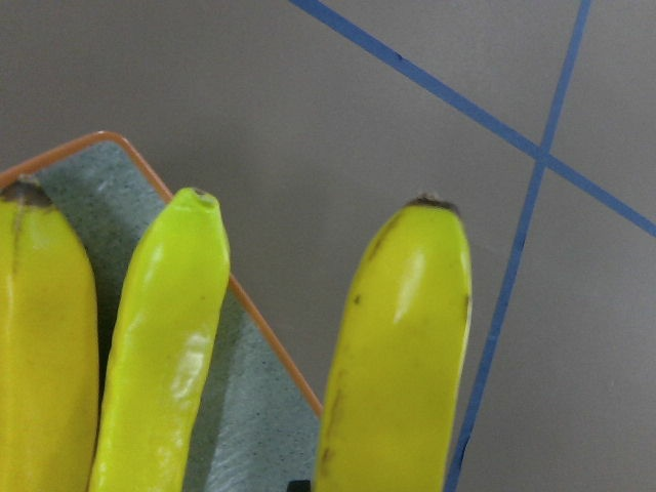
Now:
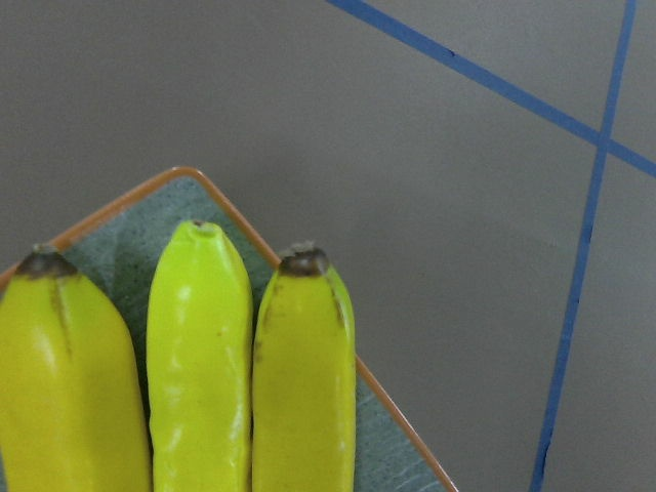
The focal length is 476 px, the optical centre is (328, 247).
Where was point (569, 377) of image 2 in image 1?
[492, 376]
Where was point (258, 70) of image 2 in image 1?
[207, 54]
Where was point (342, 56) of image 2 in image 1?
[292, 49]
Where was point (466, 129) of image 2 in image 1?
[409, 131]
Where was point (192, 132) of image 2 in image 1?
[135, 107]
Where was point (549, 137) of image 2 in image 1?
[490, 147]
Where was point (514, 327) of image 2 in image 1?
hidden
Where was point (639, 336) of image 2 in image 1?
[564, 343]
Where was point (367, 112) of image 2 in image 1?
[312, 105]
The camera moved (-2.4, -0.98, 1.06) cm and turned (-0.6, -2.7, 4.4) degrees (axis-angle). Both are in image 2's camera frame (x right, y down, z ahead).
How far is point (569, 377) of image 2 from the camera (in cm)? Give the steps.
In image 1: (492, 376)
Lens distortion: small
Corrected for the turn = (492, 376) rotated by (0.6, 2.7, -4.4) degrees = (526, 359)
Parallax in x = 526 − 569 = -43 px
Pixels from centre = 526 − 328 = 198 px
Depth = (focal length × move right − pixels from centre × move ahead) ÷ parallax = (476 × (-2.4) − 198 × 1.06) ÷ (-43) = (-1142.4 − 209.88) ÷ (-43) = -1352.28 ÷ (-43) = 31.4 cm
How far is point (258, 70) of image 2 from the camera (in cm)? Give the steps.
In image 1: (207, 54)
Lens distortion: small
Corrected for the turn = (207, 54) rotated by (0.6, 2.7, -4.4) degrees = (216, 59)
Parallax in x = 216 − 258 = -42 px
Pixels from centre = 216 − 328 = -112 px
Depth = (focal length × move right − pixels from centre × move ahead) ÷ parallax = (476 × (-2.4) − (-112) × 1.06) ÷ (-42) = (-1142.4 − (-118.72)) ÷ (-42) = -1023.68 ÷ (-42) = 24.4 cm
